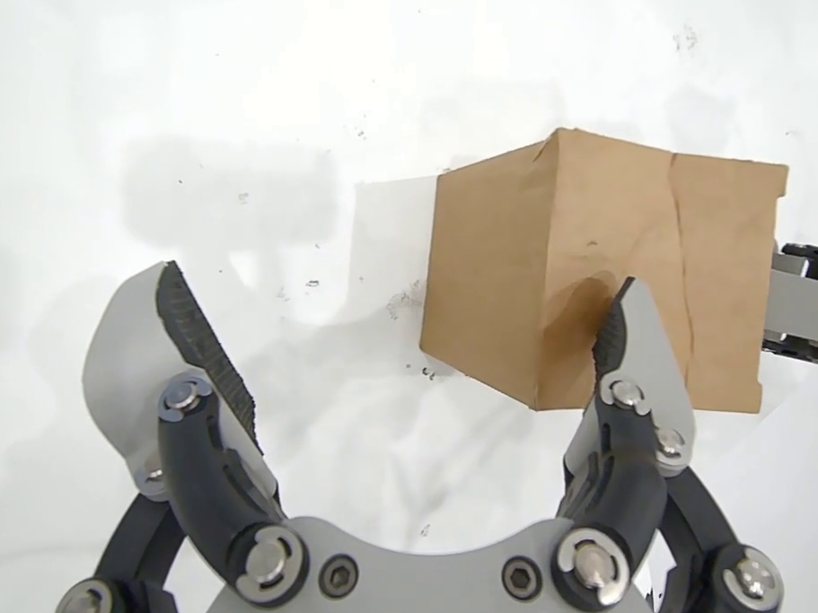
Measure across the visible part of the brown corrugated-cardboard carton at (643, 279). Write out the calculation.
True size ≈ 12.3 cm
Opposite edges: (430, 255), (766, 294)
Size in the image = sqrt((766 - 430)^2 + (294 - 255)^2) = 338 px
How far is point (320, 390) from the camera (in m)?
0.171
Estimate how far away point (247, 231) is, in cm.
15.7
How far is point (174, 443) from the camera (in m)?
0.074
